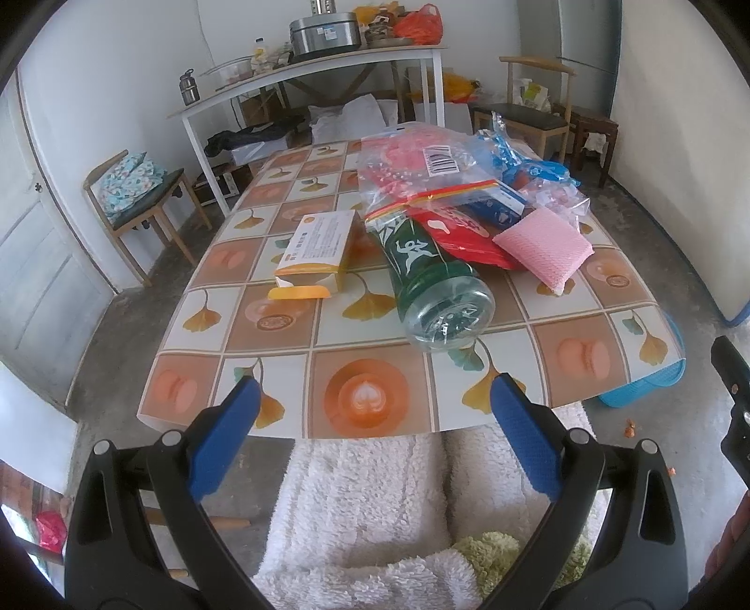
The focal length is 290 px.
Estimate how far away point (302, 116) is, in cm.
133.1
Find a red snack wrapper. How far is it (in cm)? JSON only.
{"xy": [457, 232], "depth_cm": 24.2}
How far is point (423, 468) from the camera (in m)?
0.196
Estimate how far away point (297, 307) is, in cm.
29.1
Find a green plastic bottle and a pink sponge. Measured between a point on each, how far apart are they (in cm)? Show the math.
Green plastic bottle: pixel (444, 303), depth ≈ 19.6 cm
Pink sponge: pixel (545, 244), depth ≈ 25.0 cm
Gap across the image ≈ 13.6 cm
Depth gap = 25.0 - 19.6 = 5.4 cm
Straight-line distance = sqrt(gap across the image^2 + depth gap^2) = sqrt(13.6^2 + 5.4^2) = 14.6 cm
